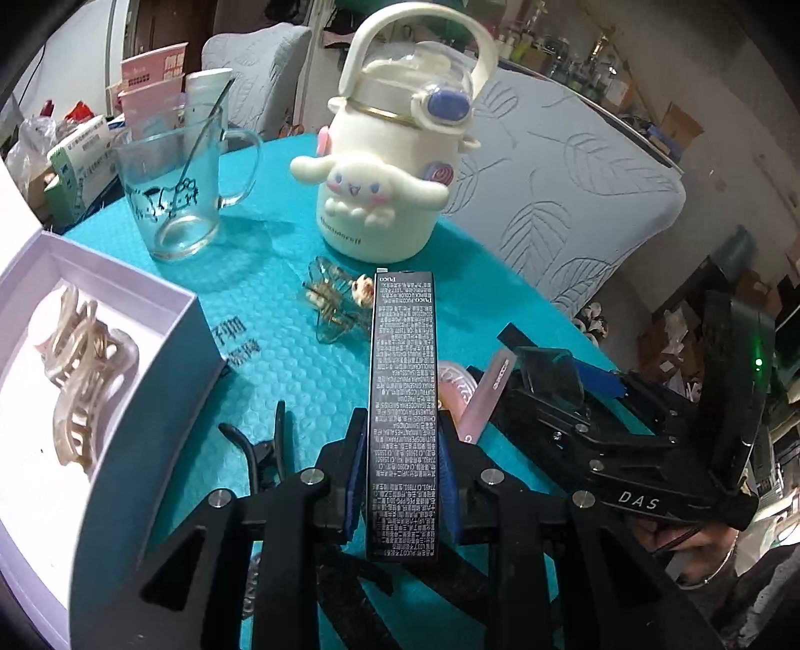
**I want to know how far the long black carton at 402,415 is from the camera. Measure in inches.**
Roughly 4.2 in.

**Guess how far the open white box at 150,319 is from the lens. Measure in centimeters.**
Roughly 14.6 cm.

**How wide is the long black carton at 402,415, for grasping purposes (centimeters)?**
Roughly 2.5 cm.

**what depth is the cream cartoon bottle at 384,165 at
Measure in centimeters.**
Roughly 15.3 cm.

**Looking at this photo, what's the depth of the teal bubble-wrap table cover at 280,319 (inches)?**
Roughly 7.5 in.

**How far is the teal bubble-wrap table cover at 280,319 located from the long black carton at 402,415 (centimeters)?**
Roughly 12.0 cm.

